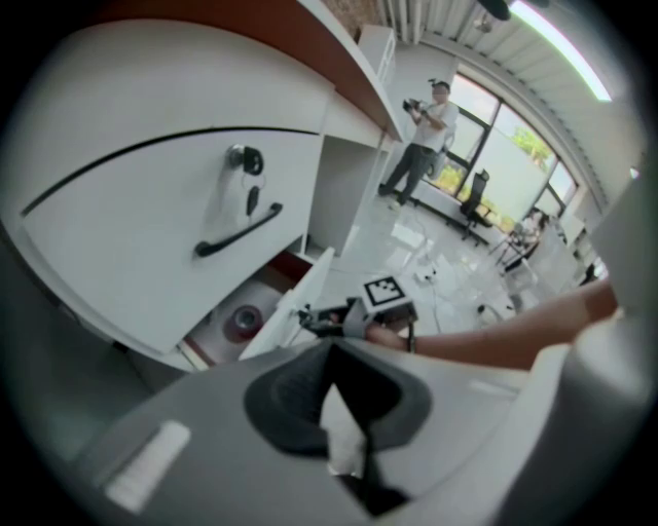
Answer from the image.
excess range of point 378,301 relative to point 243,137 (cm) = 10.9
extra camera distance point 407,303 compared to the key at 248,163 (cm) = 10.2
